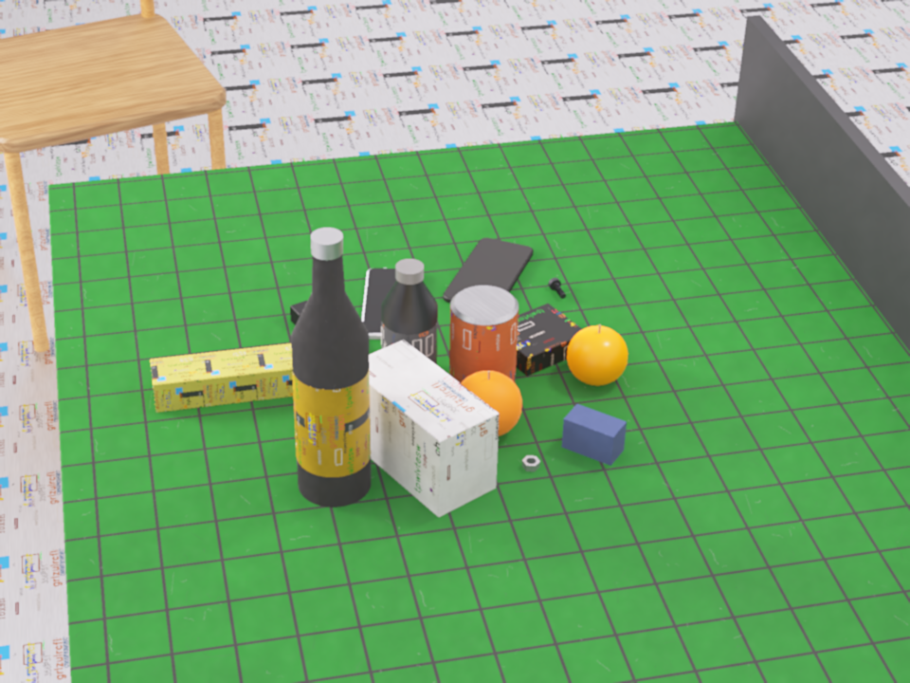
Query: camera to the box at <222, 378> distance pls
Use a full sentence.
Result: Measured from the camera, the box at <222, 378> is 1.81 metres away.
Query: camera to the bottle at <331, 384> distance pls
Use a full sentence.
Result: Measured from the camera, the bottle at <331, 384> is 1.61 metres away.
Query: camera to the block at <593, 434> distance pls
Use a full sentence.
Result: Measured from the camera, the block at <593, 434> is 1.75 metres away.
